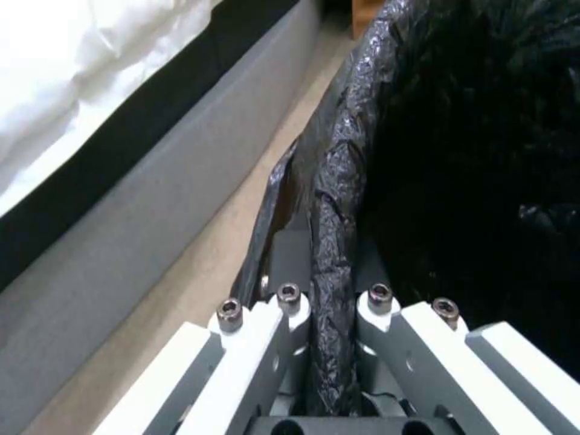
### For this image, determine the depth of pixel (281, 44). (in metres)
0.837 m

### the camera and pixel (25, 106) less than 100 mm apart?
Nope

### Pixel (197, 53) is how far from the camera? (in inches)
22.4 in

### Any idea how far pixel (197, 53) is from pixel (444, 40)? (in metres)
0.529 m

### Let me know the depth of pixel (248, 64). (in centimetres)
71.1 cm

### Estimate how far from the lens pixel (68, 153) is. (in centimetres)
34.4 cm

